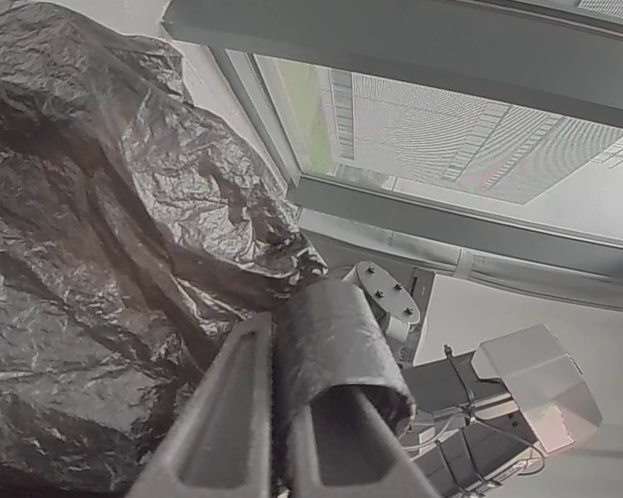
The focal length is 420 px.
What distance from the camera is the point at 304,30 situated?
63.6cm

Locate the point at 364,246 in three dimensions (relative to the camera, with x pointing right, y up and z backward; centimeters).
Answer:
(29.0, 0.6, -234.4)

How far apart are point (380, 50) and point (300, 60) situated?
0.148m

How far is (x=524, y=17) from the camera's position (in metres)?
0.597

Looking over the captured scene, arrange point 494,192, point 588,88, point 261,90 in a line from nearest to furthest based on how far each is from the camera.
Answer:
point 588,88 → point 261,90 → point 494,192

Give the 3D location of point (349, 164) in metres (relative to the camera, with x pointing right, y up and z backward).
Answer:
(0.162, 0.345, -1.740)

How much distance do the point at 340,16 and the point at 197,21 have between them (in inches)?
10.41

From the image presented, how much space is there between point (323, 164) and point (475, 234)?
852 millimetres

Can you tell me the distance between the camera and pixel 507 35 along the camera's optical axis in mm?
598

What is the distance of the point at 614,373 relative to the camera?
2.343 meters

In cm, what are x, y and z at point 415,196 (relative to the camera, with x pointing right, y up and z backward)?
(48.1, 22.8, -192.8)

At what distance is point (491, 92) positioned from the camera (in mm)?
634

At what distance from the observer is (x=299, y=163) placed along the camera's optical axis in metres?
1.899

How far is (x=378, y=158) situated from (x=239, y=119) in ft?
1.963

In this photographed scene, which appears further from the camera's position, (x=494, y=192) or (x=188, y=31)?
(x=494, y=192)

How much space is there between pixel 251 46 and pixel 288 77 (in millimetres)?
460

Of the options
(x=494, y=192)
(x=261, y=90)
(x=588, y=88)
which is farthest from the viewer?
(x=494, y=192)

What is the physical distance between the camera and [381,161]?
5.243ft

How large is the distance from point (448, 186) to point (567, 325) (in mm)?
1326

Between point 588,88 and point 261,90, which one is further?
point 261,90

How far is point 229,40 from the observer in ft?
2.216

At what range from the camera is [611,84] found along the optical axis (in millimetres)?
576

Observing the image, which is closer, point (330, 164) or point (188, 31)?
point (188, 31)
